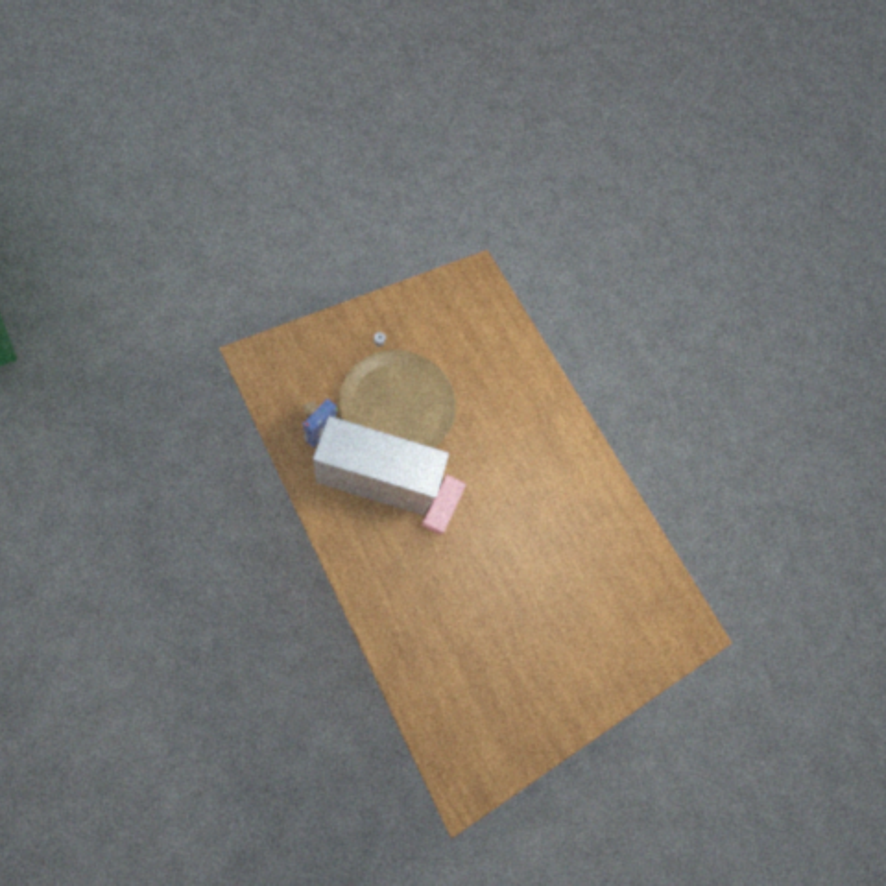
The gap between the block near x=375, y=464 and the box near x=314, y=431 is 0.017 m.
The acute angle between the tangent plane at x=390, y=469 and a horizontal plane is 1 deg.
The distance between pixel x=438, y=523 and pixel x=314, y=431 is 0.274 m.
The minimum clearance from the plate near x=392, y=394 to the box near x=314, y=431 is 0.013 m.
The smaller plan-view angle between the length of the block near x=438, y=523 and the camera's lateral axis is 65 deg.
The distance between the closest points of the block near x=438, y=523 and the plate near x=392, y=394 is 0.057 m.
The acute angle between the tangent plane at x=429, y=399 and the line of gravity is 90 deg.
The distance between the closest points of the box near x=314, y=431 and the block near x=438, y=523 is 0.230 m.
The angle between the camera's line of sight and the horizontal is 69 deg.
